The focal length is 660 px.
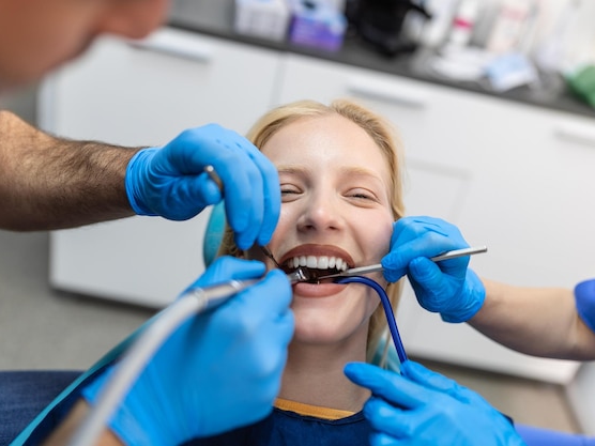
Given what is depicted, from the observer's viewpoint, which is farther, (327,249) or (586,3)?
(586,3)

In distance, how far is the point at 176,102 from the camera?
6.78 ft

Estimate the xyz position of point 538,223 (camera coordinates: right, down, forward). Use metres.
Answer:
(0.80, 0.00, 2.21)

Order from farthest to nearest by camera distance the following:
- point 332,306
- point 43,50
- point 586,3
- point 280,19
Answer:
point 586,3 > point 280,19 > point 332,306 > point 43,50

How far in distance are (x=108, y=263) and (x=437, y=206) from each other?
3.86 ft

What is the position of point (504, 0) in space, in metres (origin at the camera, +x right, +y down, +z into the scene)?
(0.72, -0.78, 2.32)

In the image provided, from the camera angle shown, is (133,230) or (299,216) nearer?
(299,216)

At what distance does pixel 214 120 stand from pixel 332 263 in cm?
107

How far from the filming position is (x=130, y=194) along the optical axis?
4.09ft

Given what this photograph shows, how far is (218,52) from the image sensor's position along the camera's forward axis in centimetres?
200

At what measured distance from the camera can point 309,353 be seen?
1197 millimetres

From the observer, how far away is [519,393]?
103 inches

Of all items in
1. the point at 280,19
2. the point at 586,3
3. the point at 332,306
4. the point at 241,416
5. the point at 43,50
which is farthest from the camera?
the point at 586,3

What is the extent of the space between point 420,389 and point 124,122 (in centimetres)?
144

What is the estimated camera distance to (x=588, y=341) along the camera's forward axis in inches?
55.5

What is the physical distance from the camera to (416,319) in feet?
7.86

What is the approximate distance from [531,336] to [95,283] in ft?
5.33

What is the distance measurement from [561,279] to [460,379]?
57 cm

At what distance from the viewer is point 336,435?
1176 millimetres

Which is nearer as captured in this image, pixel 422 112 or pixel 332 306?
pixel 332 306

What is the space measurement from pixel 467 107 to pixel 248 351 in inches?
57.9

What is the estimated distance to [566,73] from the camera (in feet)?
7.46

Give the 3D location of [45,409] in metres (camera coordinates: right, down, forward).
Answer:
(-0.46, 0.34, 1.20)
